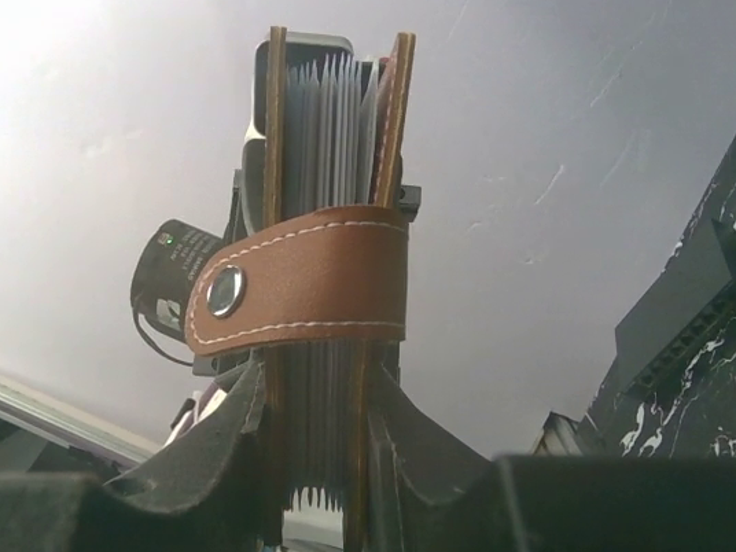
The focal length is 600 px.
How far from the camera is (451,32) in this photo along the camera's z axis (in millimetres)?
727

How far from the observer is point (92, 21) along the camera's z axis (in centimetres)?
75.1

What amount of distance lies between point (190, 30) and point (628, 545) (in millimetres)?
820

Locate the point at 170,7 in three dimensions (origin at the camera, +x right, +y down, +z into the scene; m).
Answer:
(-0.249, -0.337, 0.742)

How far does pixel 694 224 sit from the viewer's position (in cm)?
66.4

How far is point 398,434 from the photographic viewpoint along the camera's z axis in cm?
9.5

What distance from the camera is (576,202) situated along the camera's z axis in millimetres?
748

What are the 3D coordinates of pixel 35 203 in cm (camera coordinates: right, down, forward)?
(-46.4, -10.1, 79.8)

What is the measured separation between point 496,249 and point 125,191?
0.49 meters

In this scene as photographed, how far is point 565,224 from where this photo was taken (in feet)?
2.47

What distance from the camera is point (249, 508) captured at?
0.09 m

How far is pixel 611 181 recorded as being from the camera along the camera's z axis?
0.74 m

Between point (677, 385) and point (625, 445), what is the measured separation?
84mm

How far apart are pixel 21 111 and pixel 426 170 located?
0.55 metres

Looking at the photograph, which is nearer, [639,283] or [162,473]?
[162,473]

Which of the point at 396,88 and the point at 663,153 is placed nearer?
the point at 396,88

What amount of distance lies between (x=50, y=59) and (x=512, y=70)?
593mm

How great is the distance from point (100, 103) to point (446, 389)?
595 mm

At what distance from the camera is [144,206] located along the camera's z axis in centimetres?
78.6

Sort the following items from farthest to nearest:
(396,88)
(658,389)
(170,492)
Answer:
(658,389), (396,88), (170,492)

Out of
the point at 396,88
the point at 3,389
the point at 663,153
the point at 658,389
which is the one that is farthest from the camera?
the point at 3,389

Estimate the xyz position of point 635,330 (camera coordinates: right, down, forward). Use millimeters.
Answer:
(275, 57, 633)

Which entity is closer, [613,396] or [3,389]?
[613,396]
